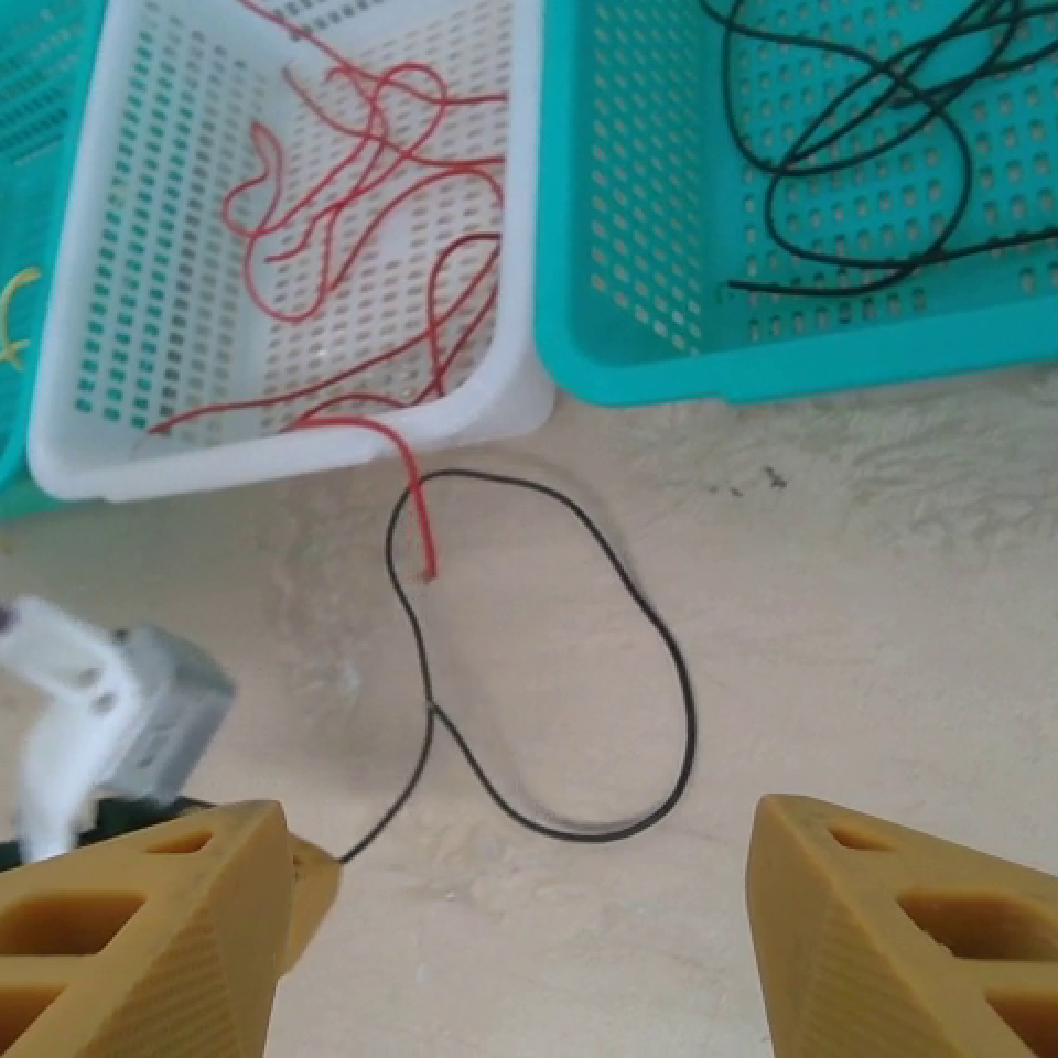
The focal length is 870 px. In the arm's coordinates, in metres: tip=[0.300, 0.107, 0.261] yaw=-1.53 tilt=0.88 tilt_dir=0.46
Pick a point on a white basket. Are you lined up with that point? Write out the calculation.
White basket: at (322, 452)
Where the gripper would land if lowered vertically: (841, 815)
Offset right in the image: about -0.152 m
Offset up in the image: about 0.127 m
Image right, in the arm's axes = (cos(yaw), sin(yaw)) = (cos(-1.53), sin(-1.53)) = (0.041, -0.999)
Image up, in the arm's axes = (-sin(yaw), cos(yaw)) = (0.999, 0.041)
Move = offset right * image right + offset up * image up = -0.152 * (0.041, -0.999) + 0.127 * (0.999, 0.041) = (0.121, 0.157) m
Target = tip + move = (0.300, 0.107) + (0.121, 0.157) = (0.421, 0.264) m
Length of the move = sqrt(0.121^2 + 0.157^2) = 0.198 m
Lined up (within 0.02 m)? 0.198 >= 0.02, so no
